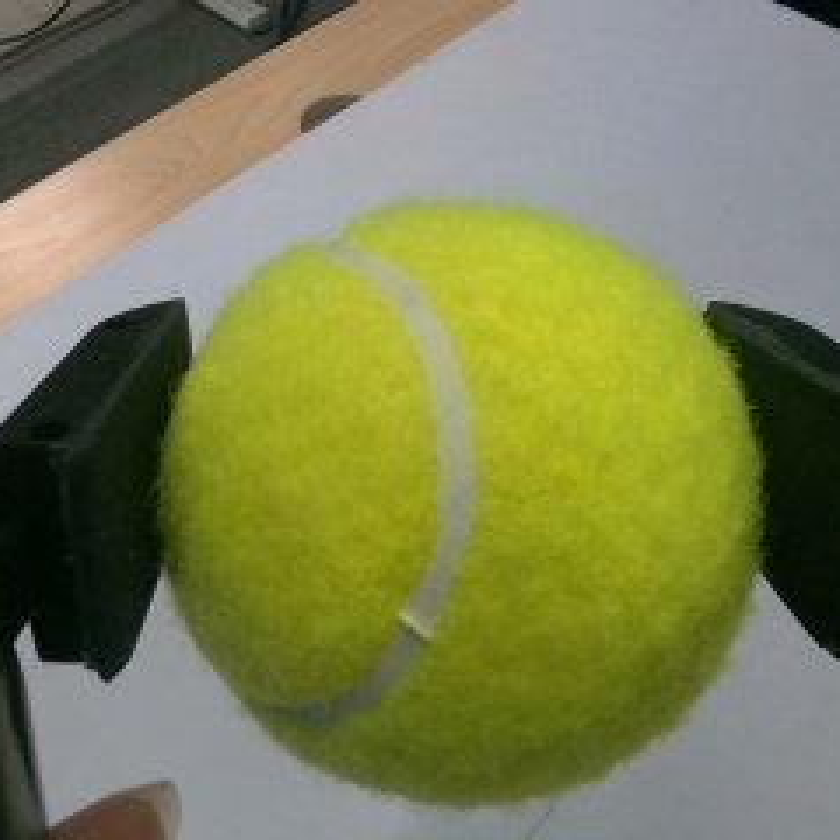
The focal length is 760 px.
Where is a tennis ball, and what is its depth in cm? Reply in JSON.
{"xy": [460, 512], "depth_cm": 7.2}
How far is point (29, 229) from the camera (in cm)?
40.9
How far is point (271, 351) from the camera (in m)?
0.083
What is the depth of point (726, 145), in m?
0.407
